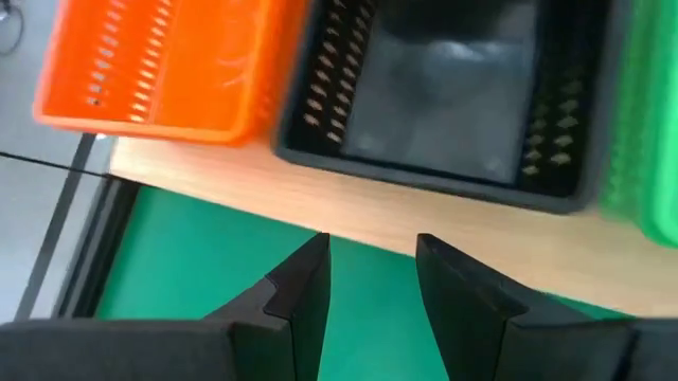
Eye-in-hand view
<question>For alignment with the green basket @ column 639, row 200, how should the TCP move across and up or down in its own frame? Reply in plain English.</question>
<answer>Before approaching the green basket @ column 639, row 200, the arm must first move 9 centimetres to the right and 2 centimetres up.</answer>
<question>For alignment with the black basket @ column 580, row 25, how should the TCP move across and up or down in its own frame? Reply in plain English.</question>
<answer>Before approaching the black basket @ column 580, row 25, the arm must first move 9 centimetres to the right and 7 centimetres up.</answer>
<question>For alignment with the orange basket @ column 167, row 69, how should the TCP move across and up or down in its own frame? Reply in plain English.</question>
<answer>Before approaching the orange basket @ column 167, row 69, the arm must first move 12 centimetres to the left and 6 centimetres up.</answer>
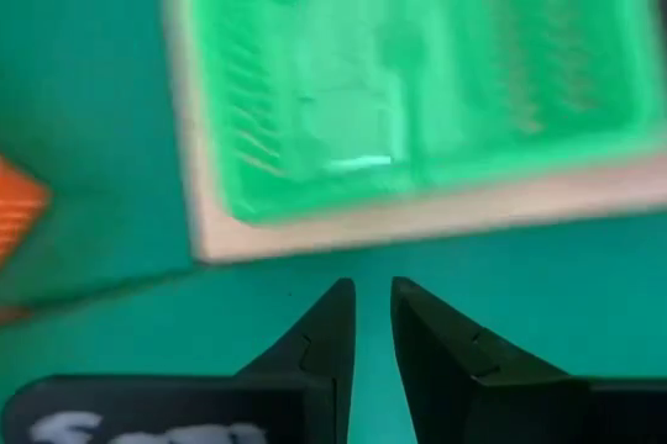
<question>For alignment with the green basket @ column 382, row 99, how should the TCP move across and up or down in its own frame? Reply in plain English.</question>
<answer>Before approaching the green basket, the arm must first move 1 centimetre to the right and 5 centimetres up.</answer>
